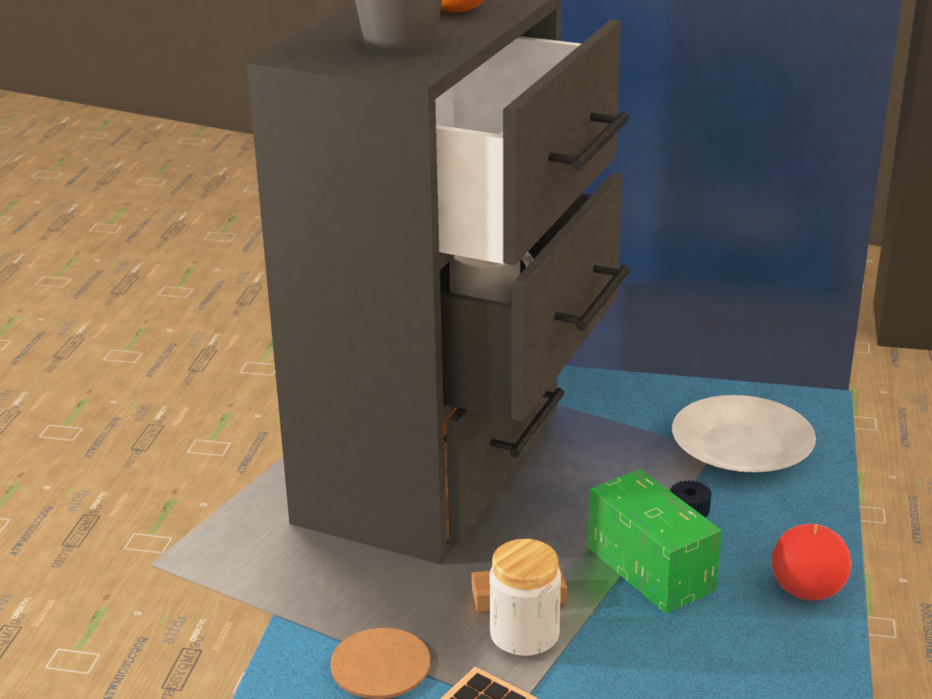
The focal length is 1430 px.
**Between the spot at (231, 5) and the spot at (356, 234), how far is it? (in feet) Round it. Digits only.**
13

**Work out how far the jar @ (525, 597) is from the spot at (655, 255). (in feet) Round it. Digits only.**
2

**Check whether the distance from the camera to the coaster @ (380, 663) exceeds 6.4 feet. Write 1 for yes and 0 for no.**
0

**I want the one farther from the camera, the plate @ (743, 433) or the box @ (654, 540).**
plate

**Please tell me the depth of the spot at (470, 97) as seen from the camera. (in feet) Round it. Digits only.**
5

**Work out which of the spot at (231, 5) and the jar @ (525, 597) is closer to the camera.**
jar @ (525, 597)

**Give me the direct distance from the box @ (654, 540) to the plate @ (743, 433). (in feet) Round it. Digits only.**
1

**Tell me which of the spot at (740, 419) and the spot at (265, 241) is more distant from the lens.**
spot at (740, 419)

